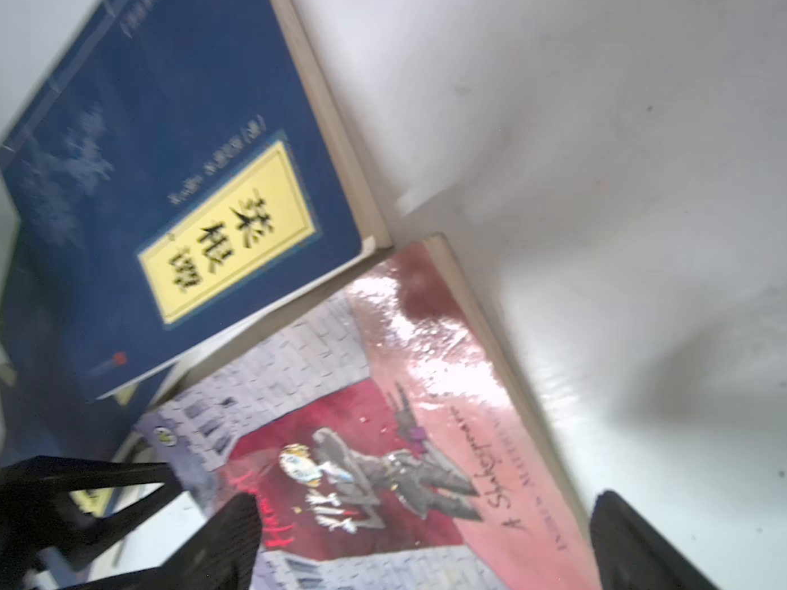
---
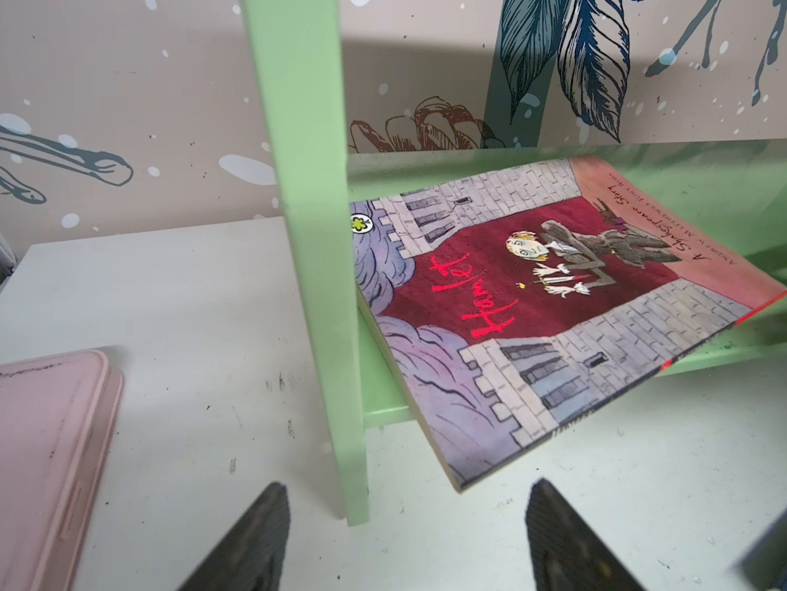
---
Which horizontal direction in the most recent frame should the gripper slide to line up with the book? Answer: right
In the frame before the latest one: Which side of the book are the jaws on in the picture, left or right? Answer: right
